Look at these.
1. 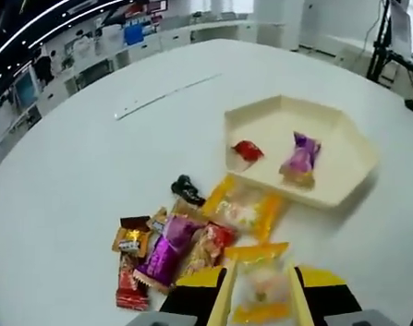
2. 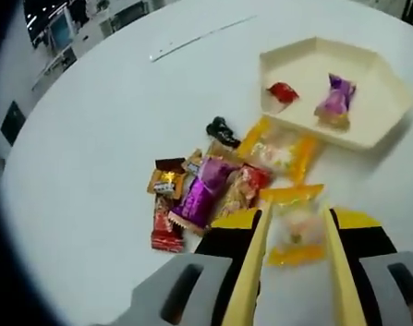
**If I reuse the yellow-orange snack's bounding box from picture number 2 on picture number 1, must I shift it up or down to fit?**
down

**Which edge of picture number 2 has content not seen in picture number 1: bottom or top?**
bottom

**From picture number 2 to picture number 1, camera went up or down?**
up

